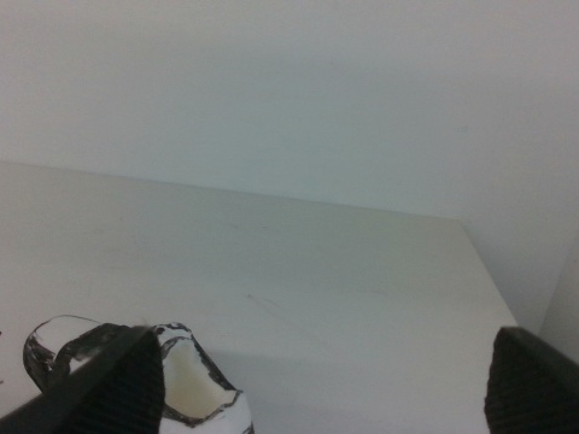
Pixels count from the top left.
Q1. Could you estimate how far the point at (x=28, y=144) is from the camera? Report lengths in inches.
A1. about 25.4 in

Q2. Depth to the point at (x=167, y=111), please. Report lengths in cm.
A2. about 62.1 cm

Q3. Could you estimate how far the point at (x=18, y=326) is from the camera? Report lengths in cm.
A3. about 38.7 cm

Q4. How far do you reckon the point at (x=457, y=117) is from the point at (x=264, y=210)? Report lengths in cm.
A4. about 24.1 cm

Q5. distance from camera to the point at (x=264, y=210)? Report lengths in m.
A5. about 0.623 m

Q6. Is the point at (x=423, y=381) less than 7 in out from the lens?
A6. no

